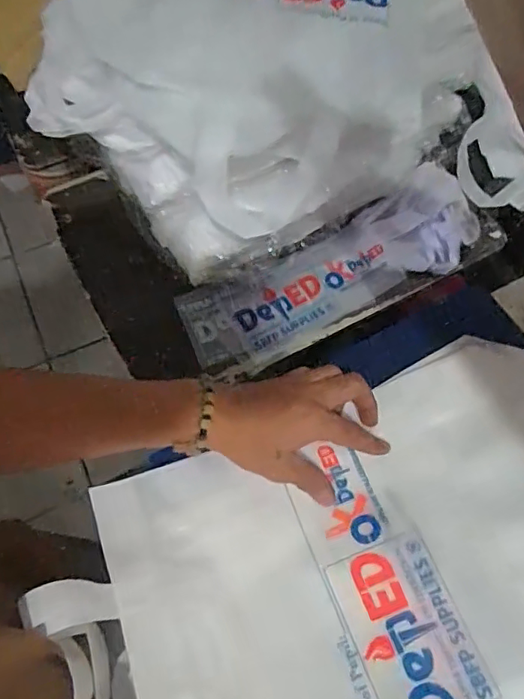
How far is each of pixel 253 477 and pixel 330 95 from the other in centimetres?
43.7

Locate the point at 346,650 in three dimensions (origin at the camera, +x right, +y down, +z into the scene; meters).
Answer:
(0.064, 0.227, 0.415)

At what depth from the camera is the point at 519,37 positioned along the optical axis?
435mm

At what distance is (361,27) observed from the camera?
1.934ft

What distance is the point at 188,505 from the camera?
0.459m

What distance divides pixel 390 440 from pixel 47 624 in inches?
11.90

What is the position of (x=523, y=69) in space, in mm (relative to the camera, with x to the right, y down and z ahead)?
(222, -237, 465)

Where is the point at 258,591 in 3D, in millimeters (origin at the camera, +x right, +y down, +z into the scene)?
(-3, 193, 436)

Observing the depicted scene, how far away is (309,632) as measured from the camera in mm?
422

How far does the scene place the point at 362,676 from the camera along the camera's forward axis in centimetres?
40.6

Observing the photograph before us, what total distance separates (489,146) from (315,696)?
0.705 metres

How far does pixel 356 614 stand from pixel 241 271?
414mm

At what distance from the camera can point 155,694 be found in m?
0.386

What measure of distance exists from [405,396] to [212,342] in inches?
10.68

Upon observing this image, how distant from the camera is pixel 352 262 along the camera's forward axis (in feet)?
2.362

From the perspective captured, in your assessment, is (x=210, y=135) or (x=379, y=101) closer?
(x=210, y=135)

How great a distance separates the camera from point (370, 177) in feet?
2.351

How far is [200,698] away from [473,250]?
61.1 centimetres

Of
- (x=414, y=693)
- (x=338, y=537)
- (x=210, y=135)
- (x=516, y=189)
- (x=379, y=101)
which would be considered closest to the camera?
(x=414, y=693)

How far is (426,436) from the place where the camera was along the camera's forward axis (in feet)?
1.593

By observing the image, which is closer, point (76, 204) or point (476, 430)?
point (476, 430)

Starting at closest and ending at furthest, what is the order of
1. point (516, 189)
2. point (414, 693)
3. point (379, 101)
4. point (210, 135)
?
point (414, 693), point (210, 135), point (379, 101), point (516, 189)

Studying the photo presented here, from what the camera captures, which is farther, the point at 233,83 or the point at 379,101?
the point at 379,101
